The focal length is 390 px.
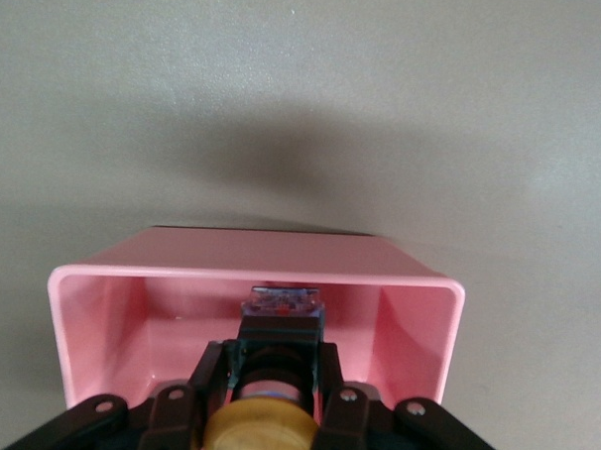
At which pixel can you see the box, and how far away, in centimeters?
(249, 254), 15.8 centimeters

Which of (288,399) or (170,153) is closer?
(288,399)

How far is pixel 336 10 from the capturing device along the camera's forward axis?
7.02 inches

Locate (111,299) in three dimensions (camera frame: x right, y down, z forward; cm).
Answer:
(-8.1, 3.2, 16.4)

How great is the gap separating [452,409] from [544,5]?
23.7 cm

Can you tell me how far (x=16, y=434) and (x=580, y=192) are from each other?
35.8cm

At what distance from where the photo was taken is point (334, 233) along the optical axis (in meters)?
0.209

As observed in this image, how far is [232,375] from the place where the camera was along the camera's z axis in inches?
5.87

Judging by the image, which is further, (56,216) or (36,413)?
(36,413)

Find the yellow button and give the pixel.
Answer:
(259, 433)

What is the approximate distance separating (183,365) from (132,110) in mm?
142

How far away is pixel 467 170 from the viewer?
20.5 cm

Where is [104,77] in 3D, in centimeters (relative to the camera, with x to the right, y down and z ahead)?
(-9.2, -6.9, 17.8)

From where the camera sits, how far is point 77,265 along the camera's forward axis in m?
0.129

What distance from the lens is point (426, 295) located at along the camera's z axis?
0.537ft

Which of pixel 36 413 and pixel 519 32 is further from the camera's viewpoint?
pixel 36 413

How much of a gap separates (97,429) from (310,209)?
13.5 cm

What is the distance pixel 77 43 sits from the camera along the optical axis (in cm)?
17.4

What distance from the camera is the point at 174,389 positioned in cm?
11.8
